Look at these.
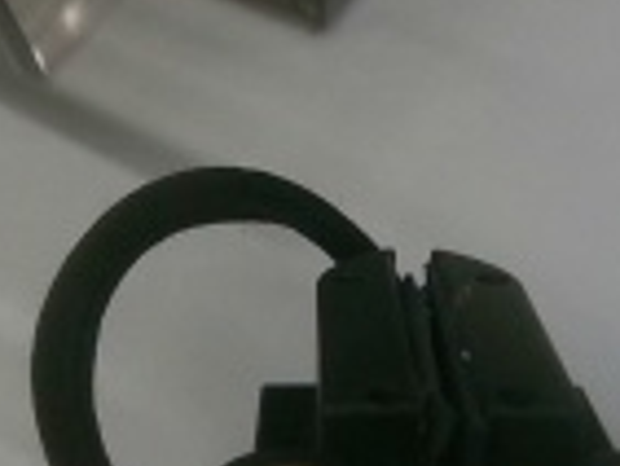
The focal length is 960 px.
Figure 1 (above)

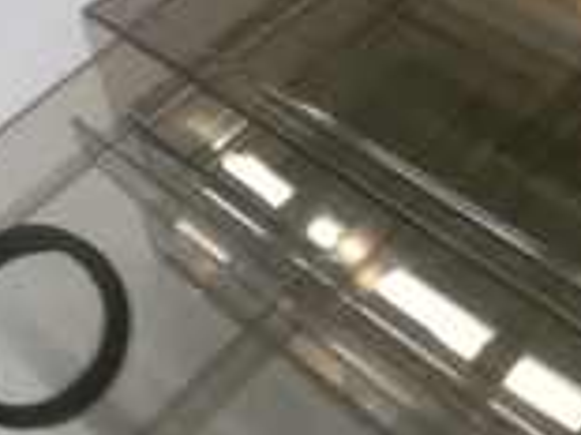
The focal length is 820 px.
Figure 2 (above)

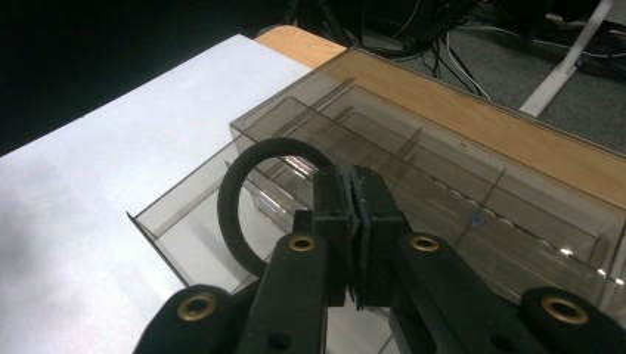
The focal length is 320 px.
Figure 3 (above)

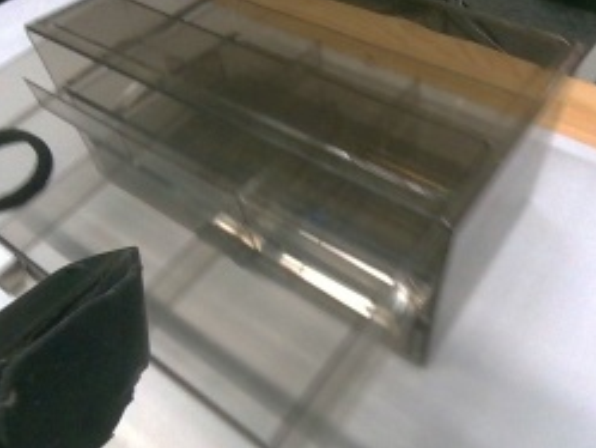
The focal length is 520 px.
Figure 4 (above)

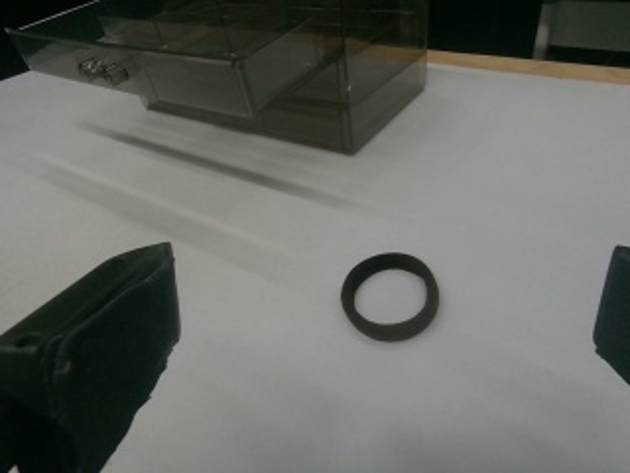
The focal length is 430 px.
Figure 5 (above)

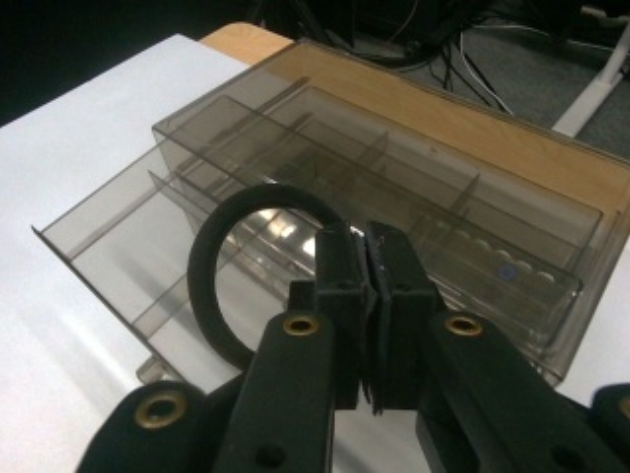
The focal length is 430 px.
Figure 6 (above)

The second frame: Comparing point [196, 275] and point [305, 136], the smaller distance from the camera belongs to point [305, 136].
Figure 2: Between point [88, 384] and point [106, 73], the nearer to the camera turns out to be point [106, 73].
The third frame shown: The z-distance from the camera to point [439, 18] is 61 inches.
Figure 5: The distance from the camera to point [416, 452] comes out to 6 inches.
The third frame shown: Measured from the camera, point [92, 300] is 10 inches away.
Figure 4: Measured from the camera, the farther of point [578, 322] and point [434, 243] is point [578, 322].
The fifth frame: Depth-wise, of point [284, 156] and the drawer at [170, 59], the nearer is the drawer at [170, 59].
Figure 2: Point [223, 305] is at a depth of 10 inches.
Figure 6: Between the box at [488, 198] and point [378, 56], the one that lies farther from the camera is point [378, 56].
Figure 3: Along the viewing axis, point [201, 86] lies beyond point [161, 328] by 15 inches.
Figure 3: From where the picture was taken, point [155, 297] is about 10 inches away.
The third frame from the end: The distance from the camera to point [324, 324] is 10 inches.
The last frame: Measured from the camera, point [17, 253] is 13 inches away.
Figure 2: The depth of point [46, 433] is 9 inches.
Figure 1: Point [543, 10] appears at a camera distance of 10 inches.
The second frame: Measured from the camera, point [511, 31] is 10 inches away.
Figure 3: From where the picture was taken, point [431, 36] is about 60 inches away.
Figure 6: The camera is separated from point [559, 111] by 56 inches.
